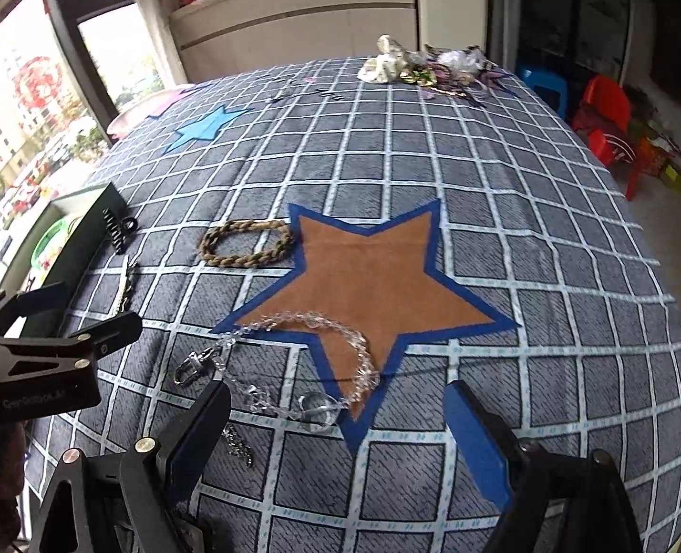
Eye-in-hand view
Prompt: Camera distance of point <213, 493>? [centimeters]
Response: 10.3 centimeters

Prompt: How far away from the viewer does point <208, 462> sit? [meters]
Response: 0.112 meters

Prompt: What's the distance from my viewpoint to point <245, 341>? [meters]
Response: 0.150 meters

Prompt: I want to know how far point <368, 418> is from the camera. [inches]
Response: 4.8 inches

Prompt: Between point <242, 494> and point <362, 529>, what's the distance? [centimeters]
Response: 5.8 centimeters

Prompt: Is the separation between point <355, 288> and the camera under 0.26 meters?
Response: yes

